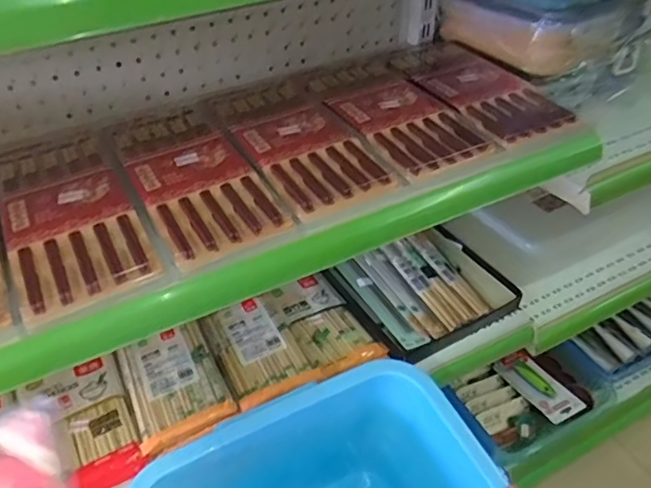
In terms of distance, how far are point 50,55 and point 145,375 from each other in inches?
15.93

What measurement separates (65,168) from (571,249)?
0.93 metres

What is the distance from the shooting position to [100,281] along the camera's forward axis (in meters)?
0.44

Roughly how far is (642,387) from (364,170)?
1034 mm

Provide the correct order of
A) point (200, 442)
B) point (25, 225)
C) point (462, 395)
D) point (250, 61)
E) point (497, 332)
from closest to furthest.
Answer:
point (25, 225) < point (200, 442) < point (250, 61) < point (497, 332) < point (462, 395)

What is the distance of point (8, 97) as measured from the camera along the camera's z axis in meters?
0.62

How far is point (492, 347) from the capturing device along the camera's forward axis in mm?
811

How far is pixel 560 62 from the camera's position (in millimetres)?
675

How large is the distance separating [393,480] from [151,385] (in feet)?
1.24

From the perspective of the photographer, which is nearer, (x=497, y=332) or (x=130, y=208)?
(x=130, y=208)

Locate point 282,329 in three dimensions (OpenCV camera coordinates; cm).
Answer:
(-6.1, 12.1, 76.5)

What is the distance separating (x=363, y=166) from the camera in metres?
0.54

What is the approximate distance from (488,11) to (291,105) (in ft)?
0.95

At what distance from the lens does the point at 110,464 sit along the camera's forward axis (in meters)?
0.61

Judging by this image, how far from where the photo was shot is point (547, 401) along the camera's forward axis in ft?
3.43

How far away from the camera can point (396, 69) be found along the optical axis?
69.5cm

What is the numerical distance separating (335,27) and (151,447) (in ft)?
1.96

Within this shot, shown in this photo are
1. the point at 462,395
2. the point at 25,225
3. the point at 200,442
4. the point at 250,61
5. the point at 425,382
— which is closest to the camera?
the point at 25,225

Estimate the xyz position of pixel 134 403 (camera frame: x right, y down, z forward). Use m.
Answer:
(-0.239, 0.199, 0.669)

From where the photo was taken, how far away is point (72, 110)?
65.3cm

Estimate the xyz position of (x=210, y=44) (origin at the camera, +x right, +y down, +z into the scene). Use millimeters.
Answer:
(-148, -257, 695)

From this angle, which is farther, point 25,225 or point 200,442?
point 200,442

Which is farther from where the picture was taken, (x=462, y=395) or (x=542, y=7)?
(x=462, y=395)
